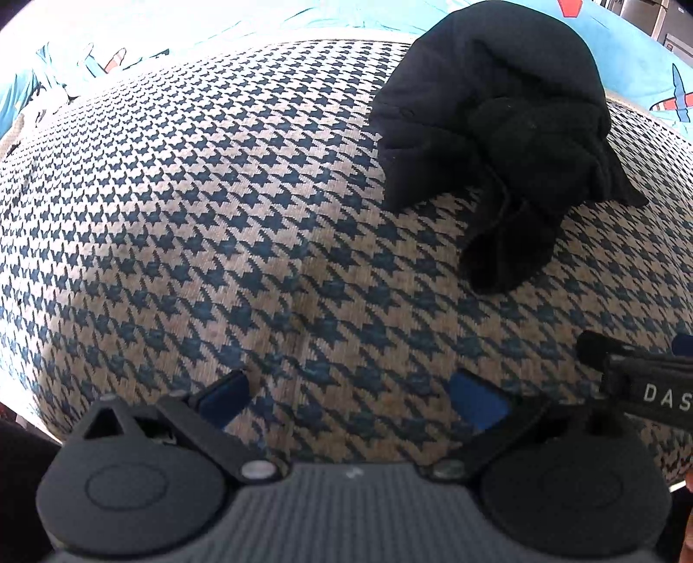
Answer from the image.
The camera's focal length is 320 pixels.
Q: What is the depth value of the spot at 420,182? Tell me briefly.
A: Maybe 180 millimetres.
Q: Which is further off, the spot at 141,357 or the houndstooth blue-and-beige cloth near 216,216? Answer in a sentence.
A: I think the houndstooth blue-and-beige cloth near 216,216.
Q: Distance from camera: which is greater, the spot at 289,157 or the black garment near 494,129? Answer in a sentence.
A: The spot at 289,157 is further away.
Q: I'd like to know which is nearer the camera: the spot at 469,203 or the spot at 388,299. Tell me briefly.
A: The spot at 388,299, it seems.
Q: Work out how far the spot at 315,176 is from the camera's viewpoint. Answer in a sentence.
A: It's about 197 millimetres away.
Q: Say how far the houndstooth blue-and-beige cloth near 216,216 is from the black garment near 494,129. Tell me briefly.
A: Somewhere around 172 millimetres.
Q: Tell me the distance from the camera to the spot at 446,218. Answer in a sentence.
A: That's 180 millimetres.
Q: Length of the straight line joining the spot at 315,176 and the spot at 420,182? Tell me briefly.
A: Close to 67 millimetres.
